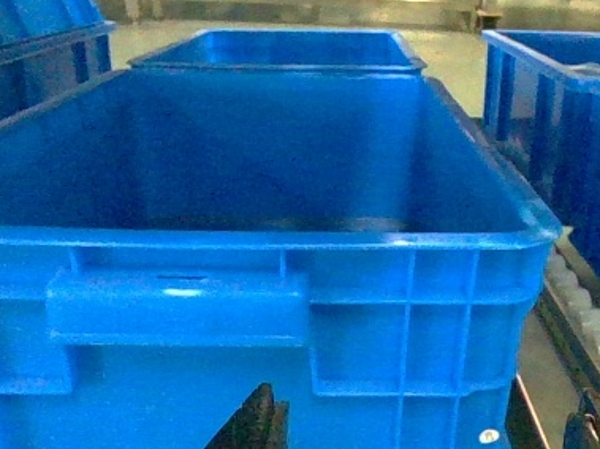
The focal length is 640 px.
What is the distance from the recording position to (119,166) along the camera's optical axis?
630 millimetres

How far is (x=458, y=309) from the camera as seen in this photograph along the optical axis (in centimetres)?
27.2

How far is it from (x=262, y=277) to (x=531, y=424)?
206 mm

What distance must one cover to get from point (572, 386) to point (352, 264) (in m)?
0.220

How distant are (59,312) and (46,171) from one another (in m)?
0.247

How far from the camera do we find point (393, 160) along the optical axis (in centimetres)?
66.3

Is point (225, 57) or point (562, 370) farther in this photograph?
point (225, 57)

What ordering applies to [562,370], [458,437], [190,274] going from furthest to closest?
[562,370]
[458,437]
[190,274]

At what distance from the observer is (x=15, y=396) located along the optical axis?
0.306 m

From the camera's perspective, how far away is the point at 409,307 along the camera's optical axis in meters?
0.268

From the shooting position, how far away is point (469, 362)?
0.285 meters

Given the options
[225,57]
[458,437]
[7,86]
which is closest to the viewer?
[458,437]

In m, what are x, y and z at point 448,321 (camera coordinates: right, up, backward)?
(0.065, -0.043, -0.274)

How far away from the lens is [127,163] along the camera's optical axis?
65.5cm

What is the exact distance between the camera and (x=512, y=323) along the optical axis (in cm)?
27.7

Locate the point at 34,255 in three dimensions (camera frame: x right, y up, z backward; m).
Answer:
(-0.106, -0.013, -0.272)

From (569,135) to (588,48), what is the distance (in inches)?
17.53

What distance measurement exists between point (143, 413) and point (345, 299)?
115 mm

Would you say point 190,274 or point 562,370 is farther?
point 562,370

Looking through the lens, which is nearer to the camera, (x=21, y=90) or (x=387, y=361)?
(x=387, y=361)

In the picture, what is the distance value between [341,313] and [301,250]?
36 millimetres

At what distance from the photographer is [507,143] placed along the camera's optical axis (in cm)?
90.5

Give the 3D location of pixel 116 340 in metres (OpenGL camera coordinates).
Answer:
(-0.073, -0.047, -0.267)
